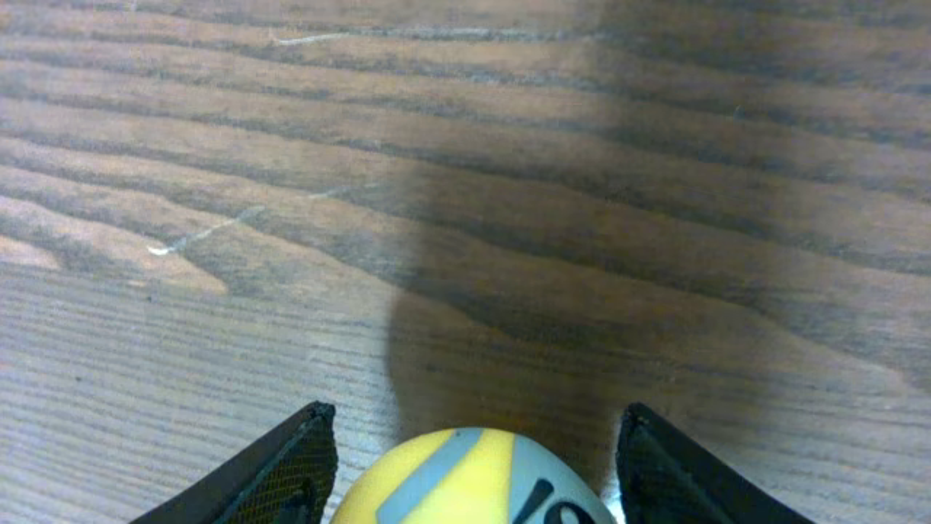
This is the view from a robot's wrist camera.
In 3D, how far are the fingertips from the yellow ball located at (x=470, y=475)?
0.019m.
